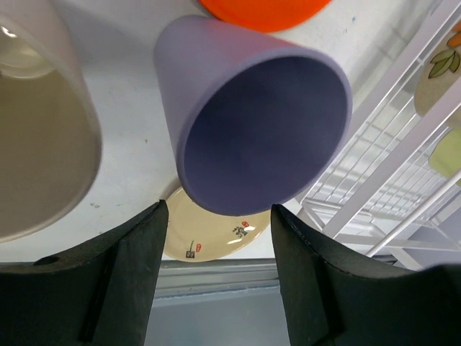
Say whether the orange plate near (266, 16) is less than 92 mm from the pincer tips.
no
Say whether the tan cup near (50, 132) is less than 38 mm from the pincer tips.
no
